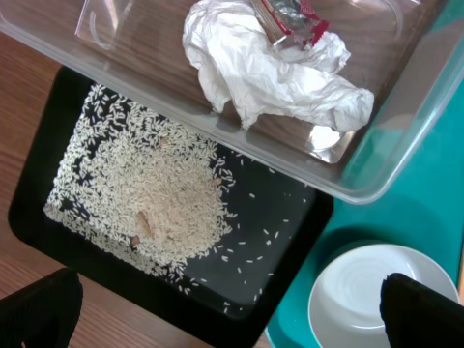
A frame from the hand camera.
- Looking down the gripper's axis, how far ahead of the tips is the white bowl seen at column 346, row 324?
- 5.6 in in the pointing direction.
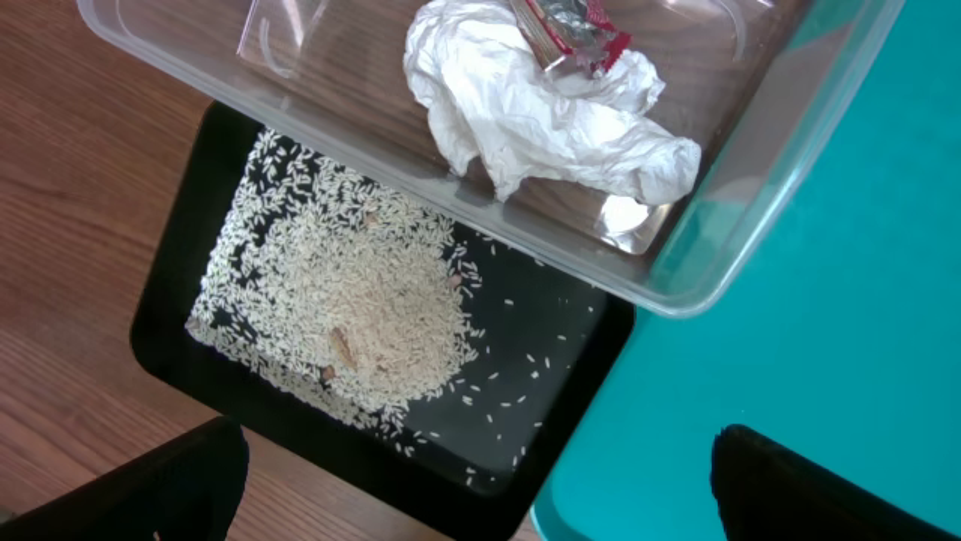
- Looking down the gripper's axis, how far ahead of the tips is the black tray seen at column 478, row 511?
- 5.8 in in the pointing direction.
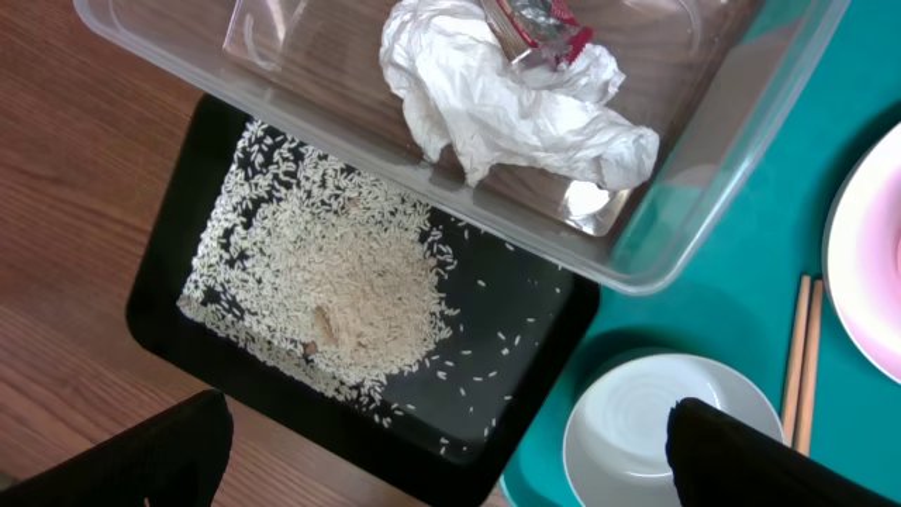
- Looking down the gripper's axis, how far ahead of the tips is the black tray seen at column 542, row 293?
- 7.5 in in the pointing direction.
